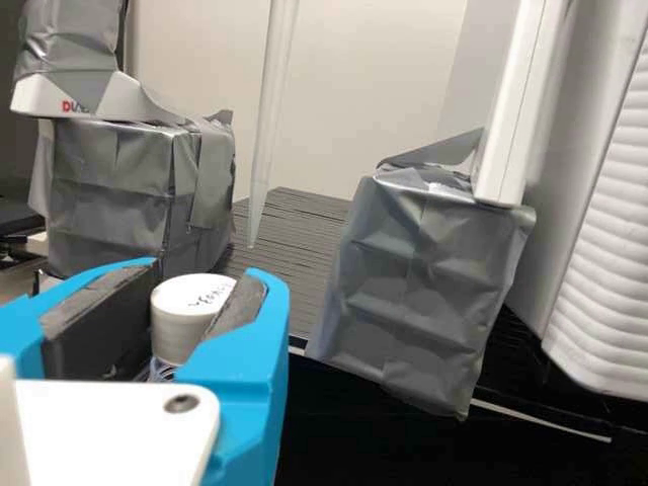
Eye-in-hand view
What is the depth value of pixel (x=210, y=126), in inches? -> approximately 13.4 in
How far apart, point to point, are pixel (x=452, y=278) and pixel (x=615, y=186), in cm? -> approximately 8.0 cm
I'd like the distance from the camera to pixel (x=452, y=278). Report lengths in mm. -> approximately 220 mm
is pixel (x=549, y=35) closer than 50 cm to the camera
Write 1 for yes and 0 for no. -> 1
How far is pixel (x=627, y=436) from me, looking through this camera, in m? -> approximately 0.251 m
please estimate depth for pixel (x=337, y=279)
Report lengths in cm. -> approximately 23.8 cm
